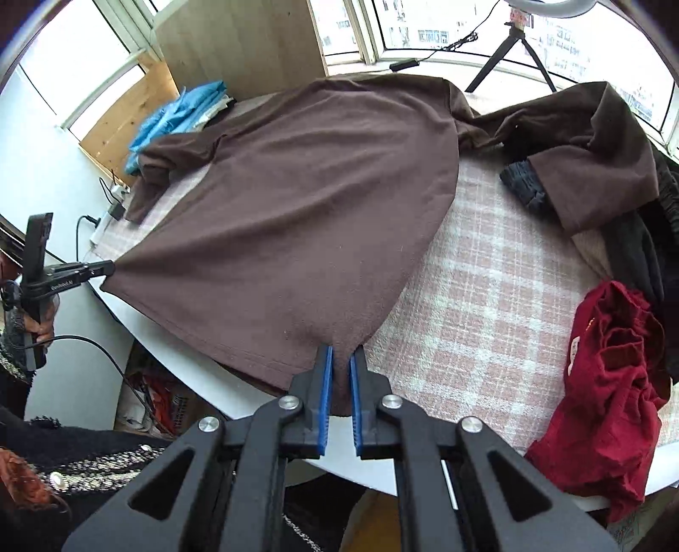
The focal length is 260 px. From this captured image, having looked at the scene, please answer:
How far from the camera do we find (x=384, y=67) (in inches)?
17.81

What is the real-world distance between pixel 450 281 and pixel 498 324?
2.30 inches

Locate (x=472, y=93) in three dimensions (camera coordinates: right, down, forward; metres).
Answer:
(0.237, -0.341, 0.332)

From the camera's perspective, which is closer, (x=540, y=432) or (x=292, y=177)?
(x=540, y=432)

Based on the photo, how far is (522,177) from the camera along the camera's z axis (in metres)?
0.207

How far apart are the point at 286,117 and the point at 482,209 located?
357 millimetres

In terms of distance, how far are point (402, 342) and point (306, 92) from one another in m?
0.468

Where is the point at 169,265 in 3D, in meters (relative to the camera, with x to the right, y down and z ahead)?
(-0.180, -0.019, 0.232)

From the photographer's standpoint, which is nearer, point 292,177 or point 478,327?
point 478,327

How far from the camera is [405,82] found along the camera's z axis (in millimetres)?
327

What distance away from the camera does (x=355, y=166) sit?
0.262 metres

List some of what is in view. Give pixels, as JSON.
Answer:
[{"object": "crumpled red garment", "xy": [607, 382]}]

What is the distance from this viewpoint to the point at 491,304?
20.2cm

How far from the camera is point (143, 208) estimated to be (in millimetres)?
431

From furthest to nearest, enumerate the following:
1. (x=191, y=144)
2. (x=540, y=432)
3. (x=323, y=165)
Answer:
(x=191, y=144)
(x=323, y=165)
(x=540, y=432)

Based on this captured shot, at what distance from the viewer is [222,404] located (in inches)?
8.62

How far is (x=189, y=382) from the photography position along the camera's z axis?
0.240m
